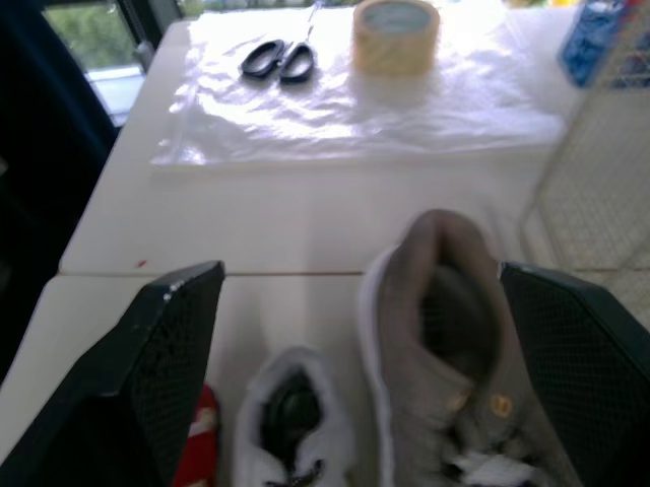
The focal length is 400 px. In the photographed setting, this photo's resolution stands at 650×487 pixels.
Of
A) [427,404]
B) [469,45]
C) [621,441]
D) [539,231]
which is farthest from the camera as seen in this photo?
[469,45]

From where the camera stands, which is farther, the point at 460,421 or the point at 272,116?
the point at 272,116

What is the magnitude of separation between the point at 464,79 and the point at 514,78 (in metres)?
0.053

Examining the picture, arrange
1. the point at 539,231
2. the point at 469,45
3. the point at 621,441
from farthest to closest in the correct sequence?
the point at 469,45
the point at 539,231
the point at 621,441

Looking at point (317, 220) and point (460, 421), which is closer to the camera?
point (460, 421)

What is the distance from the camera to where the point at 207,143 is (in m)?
0.408

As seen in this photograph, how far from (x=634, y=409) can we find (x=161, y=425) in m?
0.074

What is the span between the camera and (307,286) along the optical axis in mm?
306

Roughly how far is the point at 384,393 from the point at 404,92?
0.331 m

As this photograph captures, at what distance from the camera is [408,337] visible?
8.09 inches

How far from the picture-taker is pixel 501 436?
188 mm

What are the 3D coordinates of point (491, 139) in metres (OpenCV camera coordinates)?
(0.156, -0.099, 0.381)

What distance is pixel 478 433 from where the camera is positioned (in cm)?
19.0

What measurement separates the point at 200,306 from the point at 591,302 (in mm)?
74

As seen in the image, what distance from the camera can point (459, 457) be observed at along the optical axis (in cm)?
19.1

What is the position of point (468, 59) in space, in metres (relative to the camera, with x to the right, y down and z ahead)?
(0.163, -0.211, 0.459)

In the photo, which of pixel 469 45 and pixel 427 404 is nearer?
pixel 427 404

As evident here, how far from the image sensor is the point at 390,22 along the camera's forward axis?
44.1 cm

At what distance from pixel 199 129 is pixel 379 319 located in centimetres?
30.6

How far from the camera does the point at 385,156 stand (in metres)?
0.376

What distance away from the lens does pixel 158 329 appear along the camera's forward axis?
66 millimetres

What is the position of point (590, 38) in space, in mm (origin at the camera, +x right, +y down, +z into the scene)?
(262, -203, 395)

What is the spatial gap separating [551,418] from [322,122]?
0.369 meters
